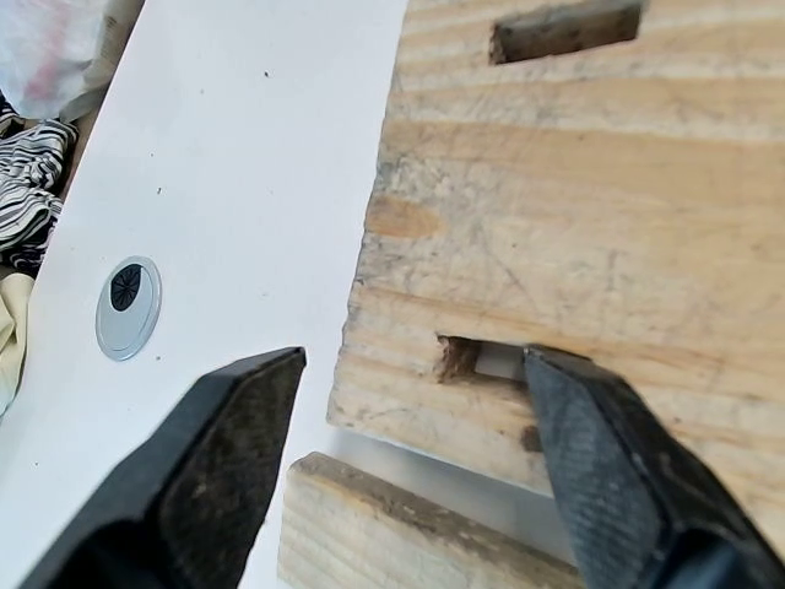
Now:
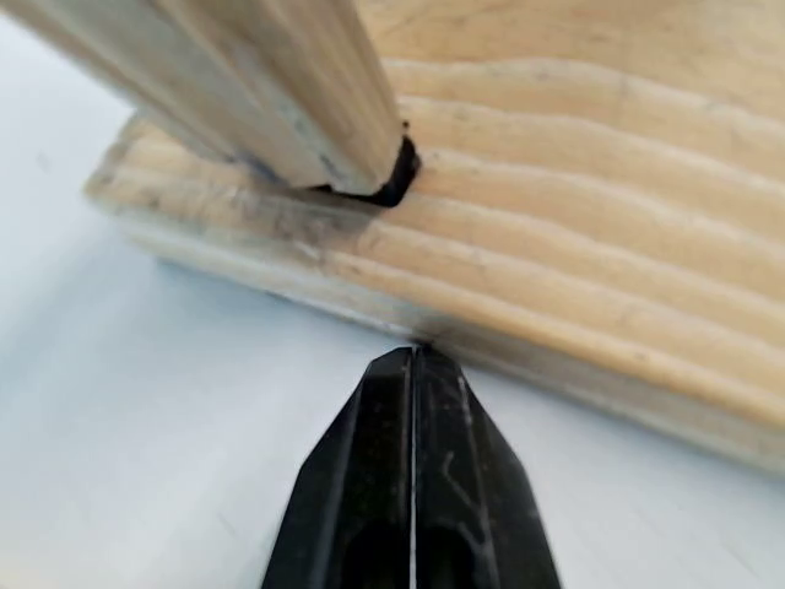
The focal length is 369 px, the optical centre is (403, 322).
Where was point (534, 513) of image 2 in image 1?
on the gripper
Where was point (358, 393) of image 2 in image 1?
on the gripper
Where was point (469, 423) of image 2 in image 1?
on the gripper
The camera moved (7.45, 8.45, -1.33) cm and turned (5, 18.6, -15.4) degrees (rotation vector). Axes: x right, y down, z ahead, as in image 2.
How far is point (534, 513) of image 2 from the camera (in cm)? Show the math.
Same point in image 1: it moves with the camera, so can't triangulate
Depth by eye ≈ 5.5 cm
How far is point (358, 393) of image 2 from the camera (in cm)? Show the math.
Same point in image 1: it moves with the camera, so can't triangulate
Depth by eye ≈ 7.1 cm
